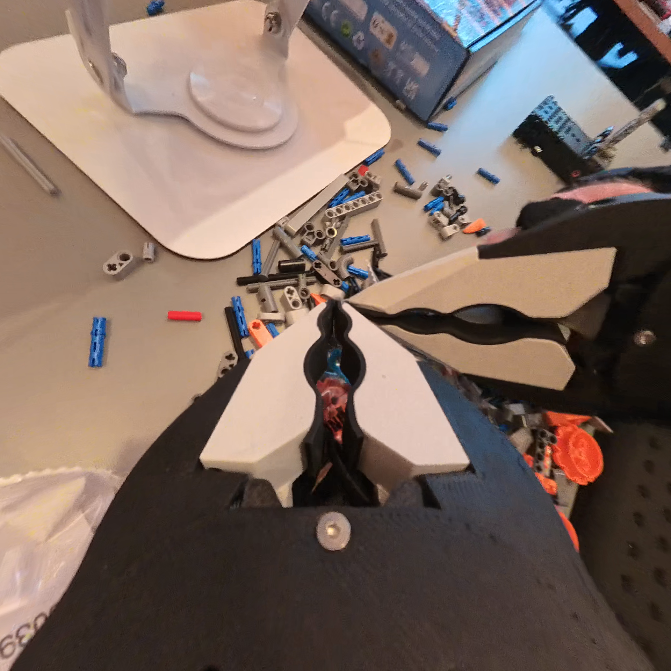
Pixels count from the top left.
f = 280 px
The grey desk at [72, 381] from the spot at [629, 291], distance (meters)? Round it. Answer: around 0.23 meters
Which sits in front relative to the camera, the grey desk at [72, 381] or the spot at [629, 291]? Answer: the spot at [629, 291]
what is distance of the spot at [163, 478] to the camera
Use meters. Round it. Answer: around 0.06 meters
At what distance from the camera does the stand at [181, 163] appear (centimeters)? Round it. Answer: around 18 centimeters
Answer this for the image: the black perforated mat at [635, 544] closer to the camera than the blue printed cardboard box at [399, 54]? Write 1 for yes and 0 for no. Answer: 1
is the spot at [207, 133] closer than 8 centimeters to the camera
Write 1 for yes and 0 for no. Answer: 0
